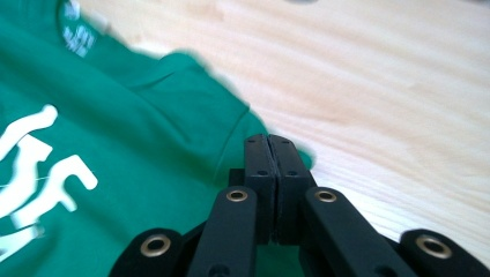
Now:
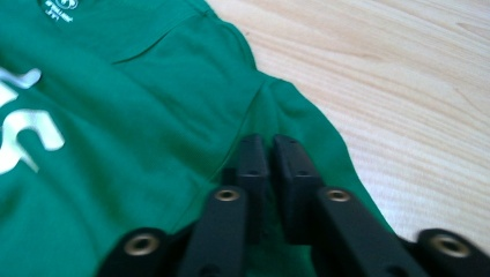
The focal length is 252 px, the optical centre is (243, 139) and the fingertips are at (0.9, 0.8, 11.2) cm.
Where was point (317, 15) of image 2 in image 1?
[291, 84]
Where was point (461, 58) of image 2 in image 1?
[413, 120]
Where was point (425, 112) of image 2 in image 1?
[384, 172]
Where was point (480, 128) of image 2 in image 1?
[430, 185]
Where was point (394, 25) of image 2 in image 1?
[358, 91]
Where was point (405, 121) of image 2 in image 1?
[366, 181]
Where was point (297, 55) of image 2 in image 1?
[274, 122]
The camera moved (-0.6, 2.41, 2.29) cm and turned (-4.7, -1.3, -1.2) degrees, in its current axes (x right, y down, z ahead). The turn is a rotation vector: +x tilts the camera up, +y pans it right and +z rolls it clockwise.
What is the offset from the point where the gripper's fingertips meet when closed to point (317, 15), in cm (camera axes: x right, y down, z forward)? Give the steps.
In image 1: (291, 84)
Lens distortion: small
Without the rotation = (291, 84) rotated by (4.7, 1.3, 1.2) degrees = (299, 63)
Shift in y = 63 − 15 = 48 px
Pixels from centre = 63 − 139 = -76 px
Depth = (focal length × move down − pixels from centre × move ahead) ÷ shift = (252 × 2.41 − (-76) × 2.29) ÷ 48 = (607.32 − (-174.04)) ÷ 48 = 781.36 ÷ 48 = 16.3 cm
Right of the camera = (x − centre x) × depth ÷ focal length = (317 − 243) × 16.3 ÷ 252 = 4.8 cm
Down from the camera = (y − centre y) × depth ÷ focal length = (15 − 139) × 16.3 ÷ 252 = -8.0 cm
From the fingertips = (right, down, depth) − fingertips = (4.8, -8.0, 16.3) − (0.9, 0.8, 11.2) = (3.9, -8.8, 5.1) cm
Would the fingertips close on that exact spot? no
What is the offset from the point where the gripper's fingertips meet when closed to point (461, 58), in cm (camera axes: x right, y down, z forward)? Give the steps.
In image 1: (413, 120)
Lens distortion: small
Without the rotation = (413, 120) rotated by (4.7, 1.3, 1.2) degrees = (424, 102)
Shift in y = 102 − 58 = 44 px
Pixels from centre = 102 − 139 = -37 px
Depth = (focal length × move down − pixels from centre × move ahead) ÷ shift = (252 × 2.41 − (-37) × 2.29) ÷ 44 = (607.32 − (-84.73)) ÷ 44 = 692.05 ÷ 44 = 15.7 cm
Right of the camera = (x − centre x) × depth ÷ focal length = (461 − 243) × 15.7 ÷ 252 = 13.6 cm
Down from the camera = (y − centre y) × depth ÷ focal length = (58 − 139) × 15.7 ÷ 252 = -5.0 cm
From the fingertips = (right, down, depth) − fingertips = (13.6, -5.0, 15.7) − (0.9, 0.8, 11.2) = (12.7, -5.8, 4.5) cm
Would the fingertips close on that exact spot? no
